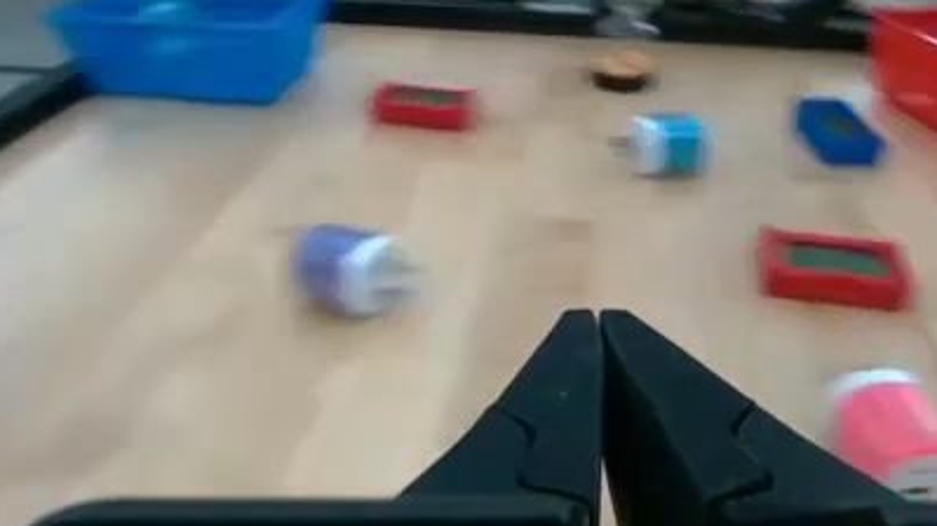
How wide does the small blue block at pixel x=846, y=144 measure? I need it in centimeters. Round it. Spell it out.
Four centimetres

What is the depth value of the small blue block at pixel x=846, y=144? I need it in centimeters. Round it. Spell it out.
Forty-four centimetres

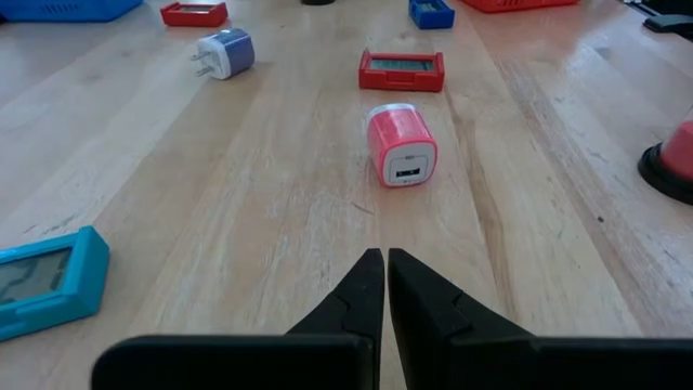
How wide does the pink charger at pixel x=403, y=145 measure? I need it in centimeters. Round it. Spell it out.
Three centimetres

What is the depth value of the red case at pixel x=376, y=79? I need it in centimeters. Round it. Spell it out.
Twenty-six centimetres

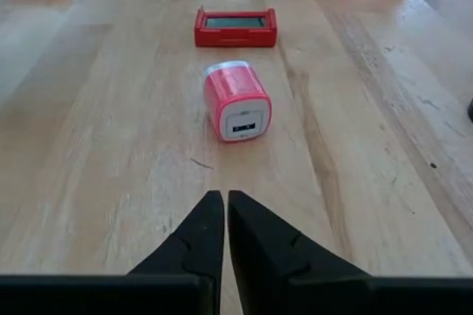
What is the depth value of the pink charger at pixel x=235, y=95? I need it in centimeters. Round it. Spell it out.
Seventeen centimetres

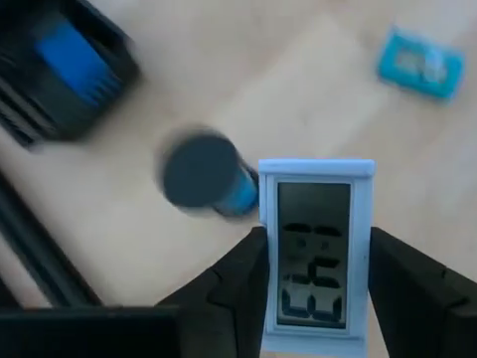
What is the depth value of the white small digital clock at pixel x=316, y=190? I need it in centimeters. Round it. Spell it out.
Ten centimetres

